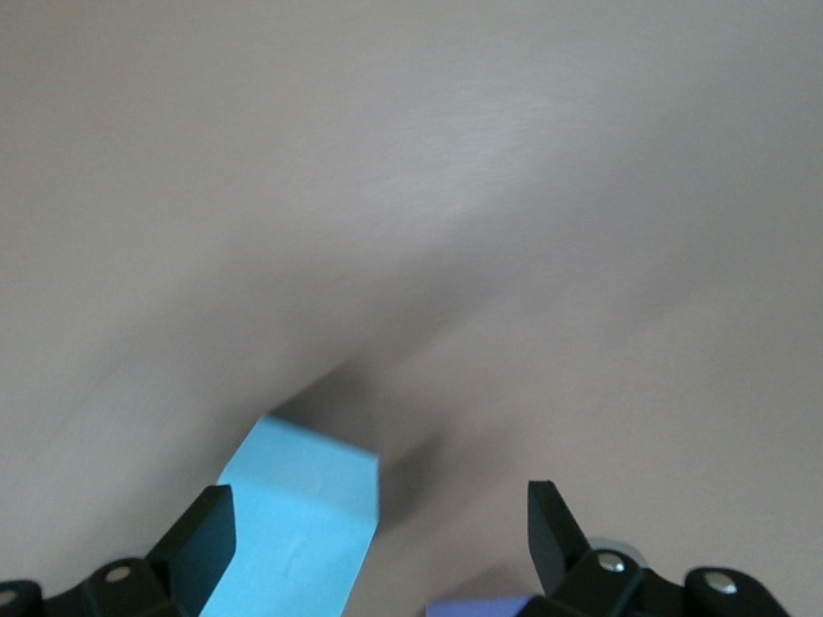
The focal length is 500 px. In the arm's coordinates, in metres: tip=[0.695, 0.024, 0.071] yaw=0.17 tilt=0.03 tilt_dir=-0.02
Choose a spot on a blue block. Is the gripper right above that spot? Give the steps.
Blue block: at (304, 487)
Spot straight below the gripper: (386, 415)
Gap right in the picture ≈ -0.031 m
Gap up in the picture ≈ -0.012 m
Picture right, in the arm's axes = (cos(yaw), sin(yaw)) = (cos(0.17), sin(0.17)) = (0.986, 0.169)
Picture up, in the arm's axes = (-sin(yaw), cos(yaw)) = (-0.169, 0.986)
Move = gap right · picture right + gap up · picture up = -0.031 · (0.986, 0.169) + (-0.012) · (-0.169, 0.986) = (-0.029, -0.017) m
New position = tip + move = (0.695, 0.024) + (-0.029, -0.017) = (0.666, 0.007) m
Length of the move = √((-0.029)² + (-0.017)²) = 0.034 m
Lined up (within 0.02 m)? 0.034 ≥ 0.02, so no
